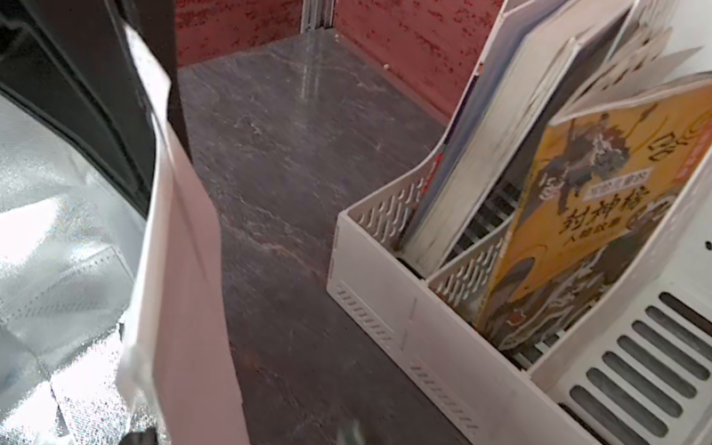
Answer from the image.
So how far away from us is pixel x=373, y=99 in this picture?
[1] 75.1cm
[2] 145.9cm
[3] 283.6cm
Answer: [1]
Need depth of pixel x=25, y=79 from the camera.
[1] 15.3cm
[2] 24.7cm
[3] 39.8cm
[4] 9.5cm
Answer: [1]
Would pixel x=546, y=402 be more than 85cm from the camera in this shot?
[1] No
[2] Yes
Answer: [1]
